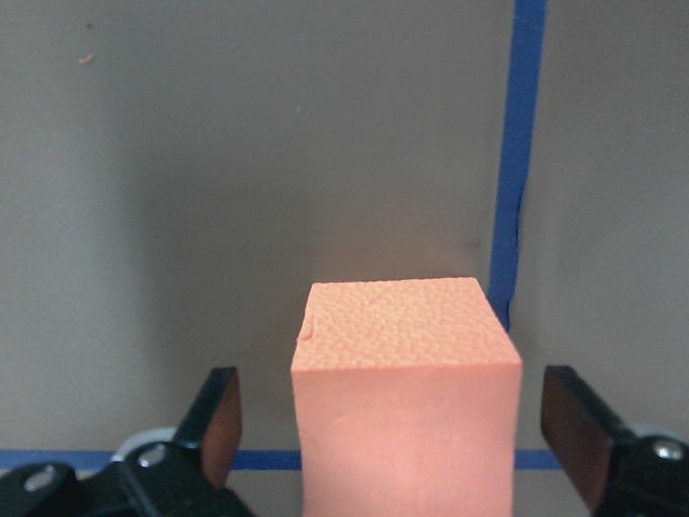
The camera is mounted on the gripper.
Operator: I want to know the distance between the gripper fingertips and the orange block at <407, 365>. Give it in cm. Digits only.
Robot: 3.0
